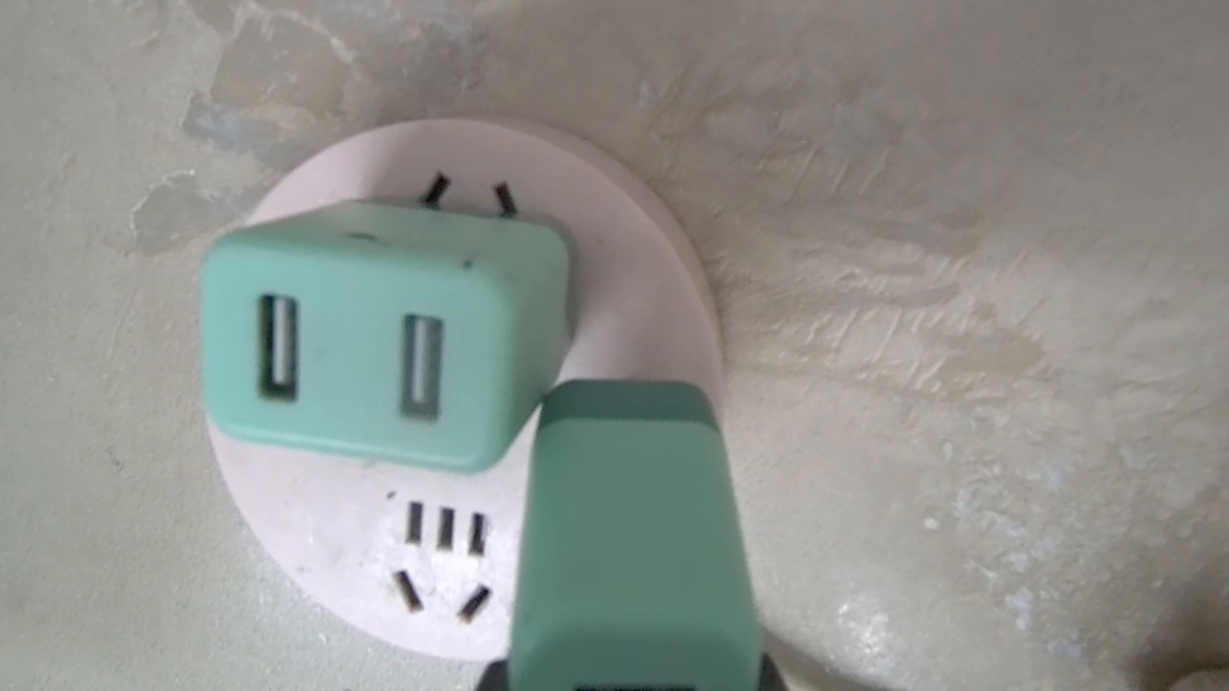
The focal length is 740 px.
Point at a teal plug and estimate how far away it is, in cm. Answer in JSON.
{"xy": [632, 612], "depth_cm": 7.6}
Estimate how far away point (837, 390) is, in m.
0.16
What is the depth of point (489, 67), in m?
0.15
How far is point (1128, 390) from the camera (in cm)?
15.5
